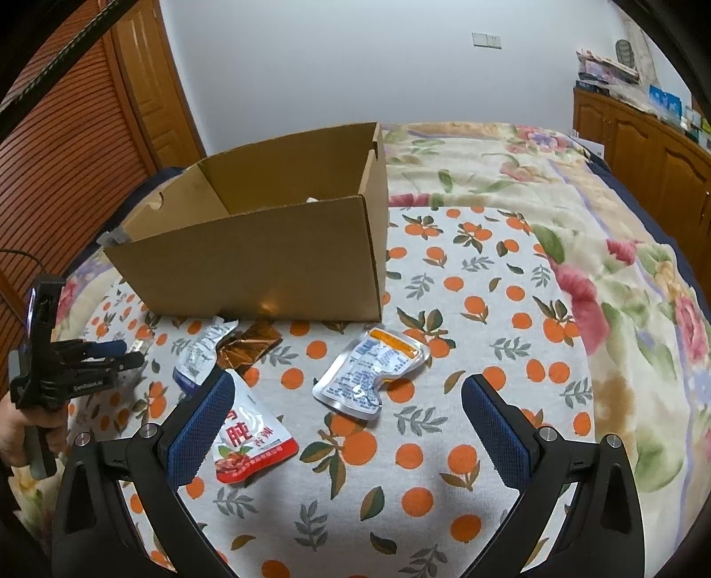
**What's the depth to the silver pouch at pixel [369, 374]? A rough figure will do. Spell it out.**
twenty centimetres

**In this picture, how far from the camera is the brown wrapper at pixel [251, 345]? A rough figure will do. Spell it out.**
twenty-four centimetres

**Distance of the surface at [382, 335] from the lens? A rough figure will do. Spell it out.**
twenty-three centimetres

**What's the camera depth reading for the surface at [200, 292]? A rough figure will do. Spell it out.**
twenty-five centimetres

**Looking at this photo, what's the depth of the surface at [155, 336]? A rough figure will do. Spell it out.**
twenty-nine centimetres

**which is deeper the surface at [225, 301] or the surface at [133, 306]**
the surface at [133, 306]

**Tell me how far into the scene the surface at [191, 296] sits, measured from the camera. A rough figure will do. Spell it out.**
twenty-six centimetres

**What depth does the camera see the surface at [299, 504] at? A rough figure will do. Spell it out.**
fifteen centimetres

